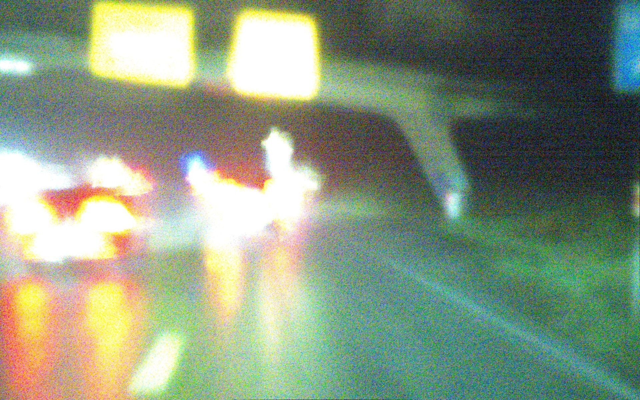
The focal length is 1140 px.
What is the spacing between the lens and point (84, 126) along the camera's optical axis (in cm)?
4380

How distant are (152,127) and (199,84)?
8.27 ft

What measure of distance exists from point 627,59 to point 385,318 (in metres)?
3.72

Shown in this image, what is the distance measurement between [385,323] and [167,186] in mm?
32933

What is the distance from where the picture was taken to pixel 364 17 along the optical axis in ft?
152

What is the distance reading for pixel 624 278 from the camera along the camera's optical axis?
16.8m

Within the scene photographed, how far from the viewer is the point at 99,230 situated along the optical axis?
17.5m

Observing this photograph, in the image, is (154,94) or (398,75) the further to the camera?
(398,75)

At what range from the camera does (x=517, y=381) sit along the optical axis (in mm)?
8713

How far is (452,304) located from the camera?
13.9 metres

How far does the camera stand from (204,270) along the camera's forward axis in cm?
4518

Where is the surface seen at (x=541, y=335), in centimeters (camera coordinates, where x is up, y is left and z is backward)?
(-136, -219, -1118)

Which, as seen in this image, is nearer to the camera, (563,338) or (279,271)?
(563,338)

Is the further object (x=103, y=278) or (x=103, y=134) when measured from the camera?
(x=103, y=134)

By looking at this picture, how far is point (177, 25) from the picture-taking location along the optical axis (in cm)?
4454

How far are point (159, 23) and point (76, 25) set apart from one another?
3158 mm

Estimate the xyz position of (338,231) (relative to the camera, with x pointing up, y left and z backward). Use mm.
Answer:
(-1468, -852, -46856)

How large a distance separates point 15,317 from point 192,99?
107 feet

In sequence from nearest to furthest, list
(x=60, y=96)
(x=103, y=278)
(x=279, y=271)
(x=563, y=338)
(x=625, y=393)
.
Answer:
(x=625, y=393), (x=563, y=338), (x=103, y=278), (x=60, y=96), (x=279, y=271)

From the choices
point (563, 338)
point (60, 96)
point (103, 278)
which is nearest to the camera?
point (563, 338)

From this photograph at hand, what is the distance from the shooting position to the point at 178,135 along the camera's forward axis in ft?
147

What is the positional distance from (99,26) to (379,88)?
1319 centimetres

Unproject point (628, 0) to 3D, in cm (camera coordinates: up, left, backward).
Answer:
(192, -308, -1131)
